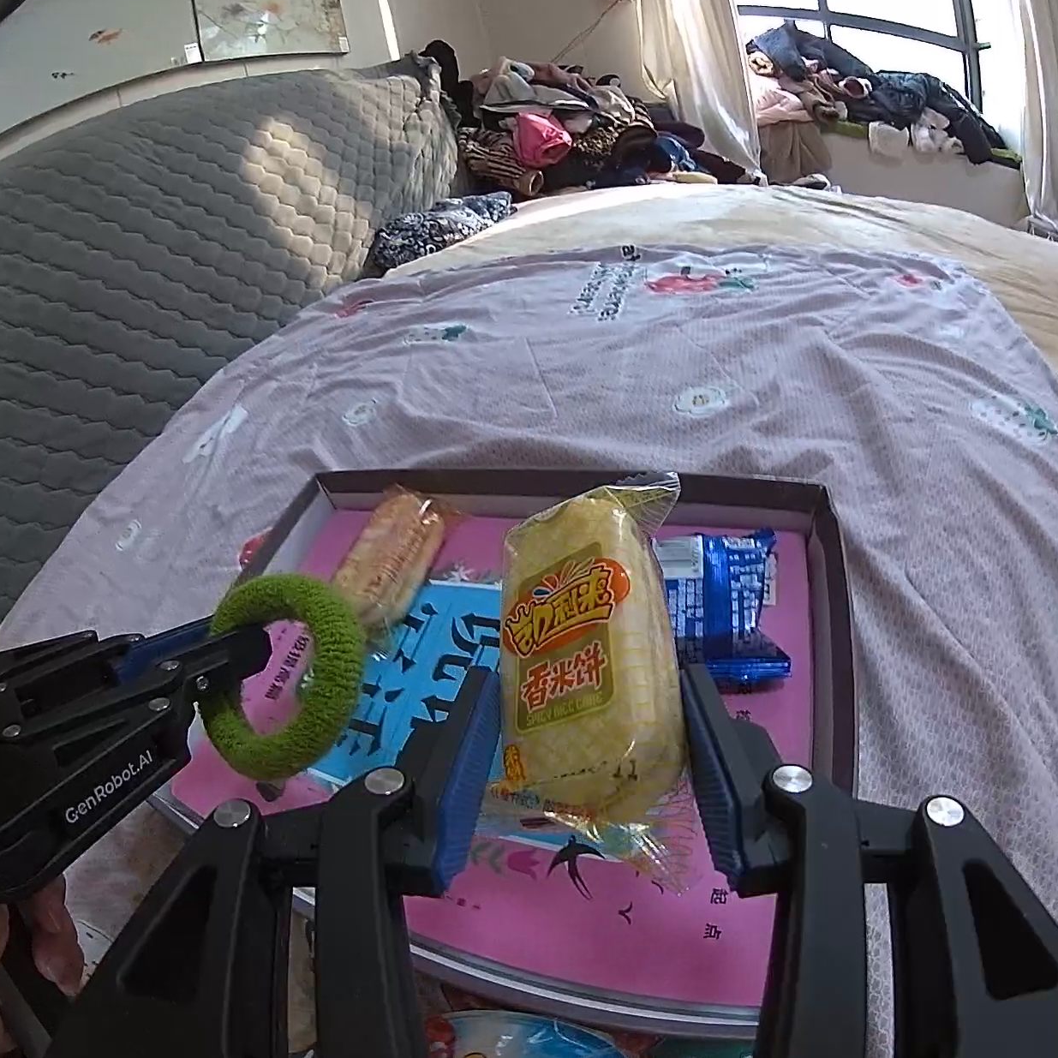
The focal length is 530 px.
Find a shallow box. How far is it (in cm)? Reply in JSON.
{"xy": [839, 597], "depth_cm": 19.2}
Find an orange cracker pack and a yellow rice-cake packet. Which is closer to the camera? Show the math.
Orange cracker pack: at (393, 554), depth ≈ 24.8 cm
Yellow rice-cake packet: at (586, 648), depth ≈ 10.8 cm
Compare the depths: 10.8 < 24.8
Closer to the camera: yellow rice-cake packet
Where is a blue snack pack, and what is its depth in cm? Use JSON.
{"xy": [724, 601], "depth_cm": 20.0}
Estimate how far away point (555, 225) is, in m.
0.91
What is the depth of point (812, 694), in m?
0.19
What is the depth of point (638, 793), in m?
0.09
